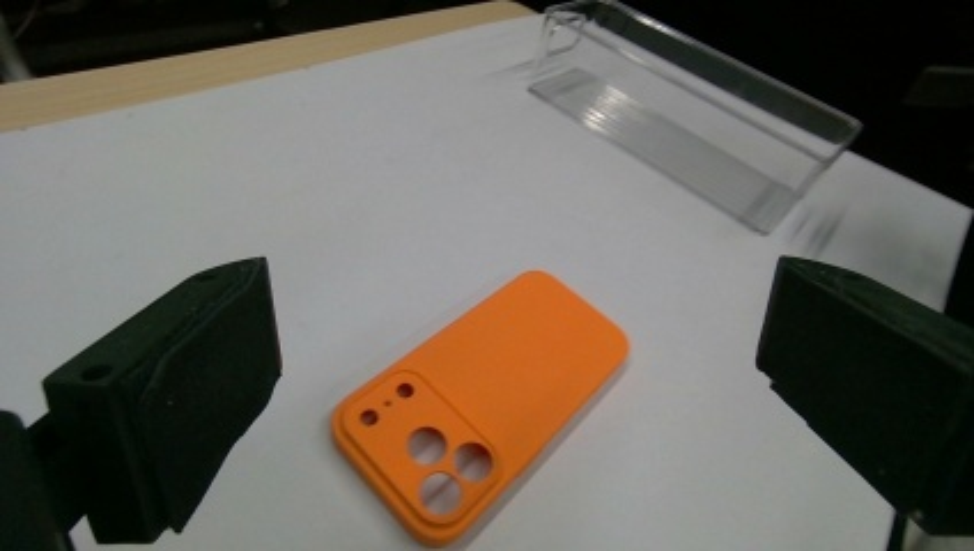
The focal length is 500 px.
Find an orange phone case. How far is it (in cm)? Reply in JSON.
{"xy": [444, 428], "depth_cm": 21.8}
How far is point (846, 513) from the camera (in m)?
0.243
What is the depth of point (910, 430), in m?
0.066
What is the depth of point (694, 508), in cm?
22.9
